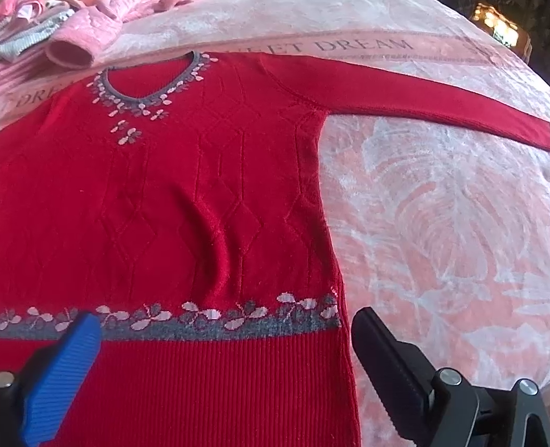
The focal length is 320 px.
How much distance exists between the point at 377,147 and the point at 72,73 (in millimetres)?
576

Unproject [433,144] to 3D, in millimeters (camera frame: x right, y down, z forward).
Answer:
(199, -95, 354)

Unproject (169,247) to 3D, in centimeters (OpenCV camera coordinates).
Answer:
(-9.5, 2.2, 27.8)

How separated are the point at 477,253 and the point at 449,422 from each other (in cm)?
26.4

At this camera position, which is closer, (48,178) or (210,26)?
(48,178)

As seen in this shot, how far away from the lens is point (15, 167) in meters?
0.340

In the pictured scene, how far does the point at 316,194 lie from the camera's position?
12.13 inches

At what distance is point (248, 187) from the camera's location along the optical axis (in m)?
0.316

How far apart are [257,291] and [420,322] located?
13.9 centimetres

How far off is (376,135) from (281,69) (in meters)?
0.186

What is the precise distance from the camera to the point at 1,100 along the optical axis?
0.466m

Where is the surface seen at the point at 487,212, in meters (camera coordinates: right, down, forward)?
(0.236, -0.011, 0.296)

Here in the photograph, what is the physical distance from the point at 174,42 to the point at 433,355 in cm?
64.6

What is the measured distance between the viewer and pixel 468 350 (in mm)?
216

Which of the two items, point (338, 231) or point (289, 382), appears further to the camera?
point (338, 231)

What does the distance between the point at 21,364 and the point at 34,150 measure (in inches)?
12.30

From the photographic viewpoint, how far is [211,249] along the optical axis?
0.900 ft

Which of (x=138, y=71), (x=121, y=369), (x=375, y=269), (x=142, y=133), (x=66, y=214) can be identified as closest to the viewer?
(x=121, y=369)

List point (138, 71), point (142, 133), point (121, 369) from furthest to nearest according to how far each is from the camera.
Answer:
point (138, 71) > point (142, 133) > point (121, 369)

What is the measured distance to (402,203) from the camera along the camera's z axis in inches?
11.90

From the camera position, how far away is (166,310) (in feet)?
0.805

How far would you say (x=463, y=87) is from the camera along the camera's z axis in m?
0.449

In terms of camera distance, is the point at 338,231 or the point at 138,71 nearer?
the point at 338,231
